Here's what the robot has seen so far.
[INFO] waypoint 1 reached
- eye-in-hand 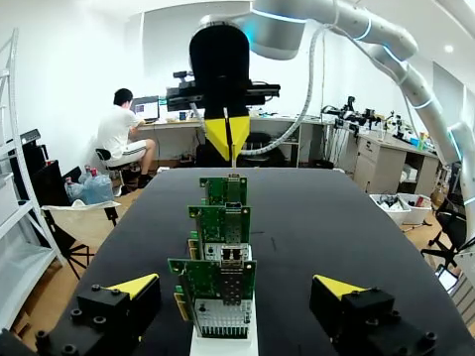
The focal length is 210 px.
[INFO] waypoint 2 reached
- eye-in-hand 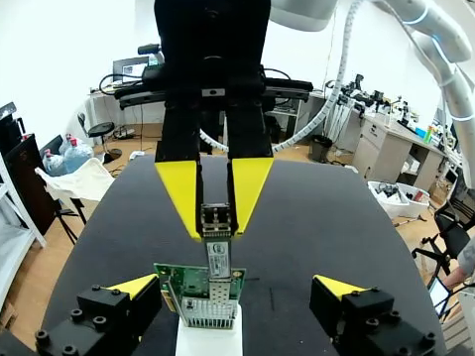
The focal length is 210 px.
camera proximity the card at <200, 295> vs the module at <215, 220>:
The module
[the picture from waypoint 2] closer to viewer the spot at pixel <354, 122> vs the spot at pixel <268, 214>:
The spot at pixel <268, 214>
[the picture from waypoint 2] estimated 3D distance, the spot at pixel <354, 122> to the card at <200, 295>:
2.59 m
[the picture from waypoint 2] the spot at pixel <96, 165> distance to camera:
0.81 m
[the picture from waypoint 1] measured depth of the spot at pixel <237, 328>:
0.16 m
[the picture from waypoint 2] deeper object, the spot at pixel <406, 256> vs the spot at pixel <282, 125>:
The spot at pixel <282, 125>
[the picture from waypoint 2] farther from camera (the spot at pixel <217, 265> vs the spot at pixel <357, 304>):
The spot at pixel <217, 265>
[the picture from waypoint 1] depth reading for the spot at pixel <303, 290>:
0.27 m
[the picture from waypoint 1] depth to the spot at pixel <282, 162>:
2.80 m
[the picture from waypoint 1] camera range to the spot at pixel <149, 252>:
0.35 m
